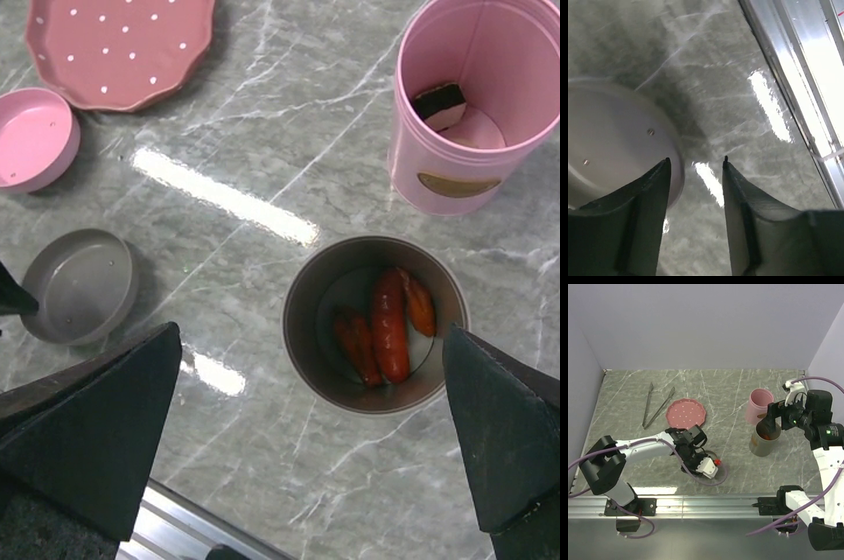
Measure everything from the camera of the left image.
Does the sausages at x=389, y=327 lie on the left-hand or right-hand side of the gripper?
right
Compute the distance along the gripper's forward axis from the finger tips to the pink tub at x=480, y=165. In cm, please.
14.8 cm
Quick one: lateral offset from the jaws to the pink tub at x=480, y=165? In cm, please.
9.8 cm to the right
